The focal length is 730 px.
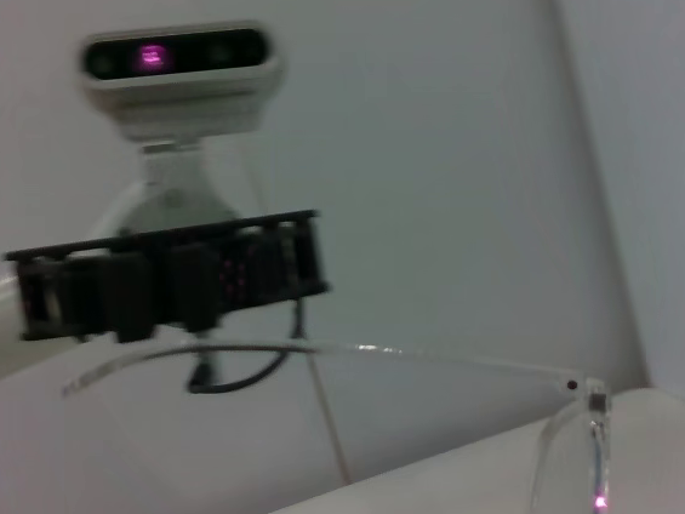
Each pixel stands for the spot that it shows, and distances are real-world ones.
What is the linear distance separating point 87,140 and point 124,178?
5.0 centimetres

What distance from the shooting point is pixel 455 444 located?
0.820m

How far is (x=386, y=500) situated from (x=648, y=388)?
0.324m

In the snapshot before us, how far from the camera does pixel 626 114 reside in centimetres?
69.9

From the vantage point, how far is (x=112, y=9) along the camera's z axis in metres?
0.720

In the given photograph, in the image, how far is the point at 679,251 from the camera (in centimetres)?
68.6

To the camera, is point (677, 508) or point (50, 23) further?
point (50, 23)

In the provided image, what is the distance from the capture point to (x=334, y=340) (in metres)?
0.790

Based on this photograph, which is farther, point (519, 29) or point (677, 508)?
point (519, 29)

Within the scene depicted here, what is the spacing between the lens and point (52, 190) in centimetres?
73.5

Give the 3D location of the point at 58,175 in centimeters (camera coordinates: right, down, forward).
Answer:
(-28.1, -8.1, 73.4)

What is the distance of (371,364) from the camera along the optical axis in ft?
2.616

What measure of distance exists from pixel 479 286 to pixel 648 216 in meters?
0.183

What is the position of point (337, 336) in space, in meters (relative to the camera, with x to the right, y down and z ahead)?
(-0.005, 0.086, 0.789)

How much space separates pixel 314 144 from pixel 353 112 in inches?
2.05

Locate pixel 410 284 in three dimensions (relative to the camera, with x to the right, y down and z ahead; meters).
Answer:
(0.073, 0.029, 0.790)

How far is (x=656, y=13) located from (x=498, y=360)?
1.263 feet

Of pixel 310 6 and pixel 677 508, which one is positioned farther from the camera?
pixel 310 6

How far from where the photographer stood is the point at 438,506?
0.687 m

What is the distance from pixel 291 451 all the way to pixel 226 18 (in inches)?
18.02

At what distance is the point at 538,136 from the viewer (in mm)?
782
